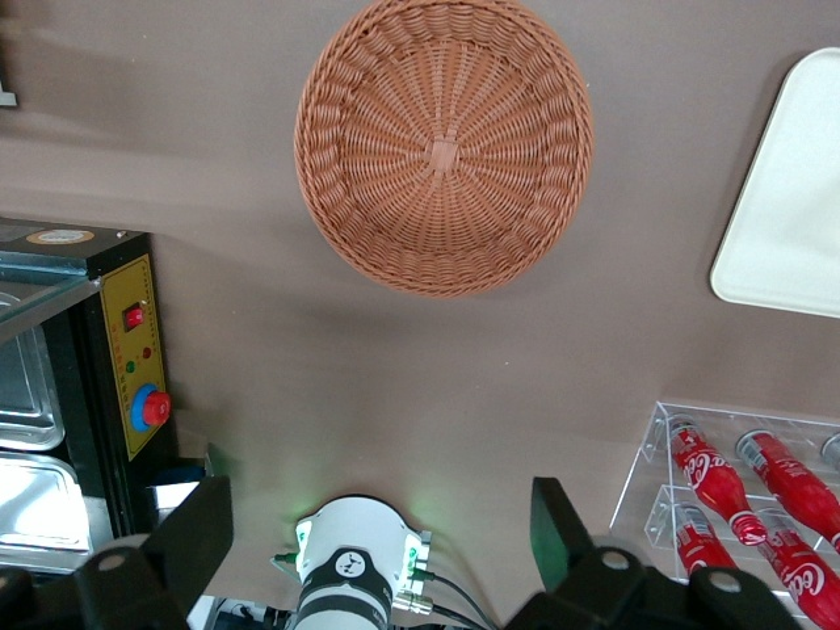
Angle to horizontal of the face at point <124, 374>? 89 deg
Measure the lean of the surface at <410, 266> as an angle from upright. 33 deg
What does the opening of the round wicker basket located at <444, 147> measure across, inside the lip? 274 mm
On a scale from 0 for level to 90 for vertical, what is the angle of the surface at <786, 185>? 0 deg
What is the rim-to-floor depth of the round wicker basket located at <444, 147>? 46 mm
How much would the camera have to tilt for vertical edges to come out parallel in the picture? 67 deg
